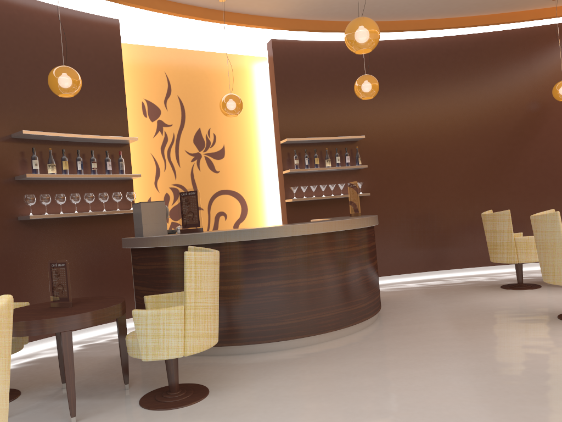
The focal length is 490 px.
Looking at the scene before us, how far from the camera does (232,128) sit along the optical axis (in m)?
7.64

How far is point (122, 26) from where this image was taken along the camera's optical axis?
6472 millimetres

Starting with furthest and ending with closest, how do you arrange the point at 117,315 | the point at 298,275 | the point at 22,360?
the point at 22,360
the point at 298,275
the point at 117,315

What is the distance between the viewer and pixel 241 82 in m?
7.76

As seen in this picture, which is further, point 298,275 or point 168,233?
point 168,233

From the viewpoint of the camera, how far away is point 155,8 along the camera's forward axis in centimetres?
601

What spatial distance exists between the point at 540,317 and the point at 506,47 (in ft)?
15.8

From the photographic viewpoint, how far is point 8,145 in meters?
5.05

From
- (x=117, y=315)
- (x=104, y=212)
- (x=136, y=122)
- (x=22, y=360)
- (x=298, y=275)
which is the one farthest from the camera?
(x=136, y=122)

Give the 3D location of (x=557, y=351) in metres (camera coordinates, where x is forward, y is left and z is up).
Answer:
(3.64, -2.07, -1.05)

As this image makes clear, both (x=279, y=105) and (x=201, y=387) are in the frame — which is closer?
(x=201, y=387)

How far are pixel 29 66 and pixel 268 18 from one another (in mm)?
3216

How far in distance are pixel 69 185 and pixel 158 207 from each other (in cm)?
138

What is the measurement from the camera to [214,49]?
7.65 meters

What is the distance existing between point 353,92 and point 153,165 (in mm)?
3244

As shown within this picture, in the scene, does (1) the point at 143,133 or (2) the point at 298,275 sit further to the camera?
(1) the point at 143,133

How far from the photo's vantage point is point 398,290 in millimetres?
6782

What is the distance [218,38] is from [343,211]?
10.5 ft

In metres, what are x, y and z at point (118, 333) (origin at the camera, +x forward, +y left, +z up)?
(3.60, 1.20, -0.91)

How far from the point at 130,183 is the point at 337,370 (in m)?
3.65

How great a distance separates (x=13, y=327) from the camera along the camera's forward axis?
301 cm

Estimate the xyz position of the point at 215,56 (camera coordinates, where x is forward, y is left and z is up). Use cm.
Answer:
(756, 101, 239)

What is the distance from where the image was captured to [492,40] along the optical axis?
25.3 feet
